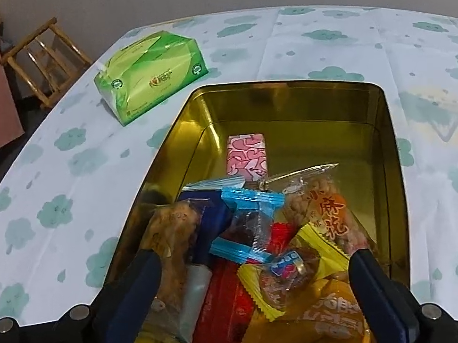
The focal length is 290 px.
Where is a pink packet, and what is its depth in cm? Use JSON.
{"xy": [247, 155], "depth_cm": 23.3}
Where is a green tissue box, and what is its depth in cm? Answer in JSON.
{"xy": [150, 75], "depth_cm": 32.5}
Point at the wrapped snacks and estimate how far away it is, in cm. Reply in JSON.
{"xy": [256, 232], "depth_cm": 18.1}
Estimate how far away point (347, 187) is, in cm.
22.9
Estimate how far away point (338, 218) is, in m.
0.185
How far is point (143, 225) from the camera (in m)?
0.198
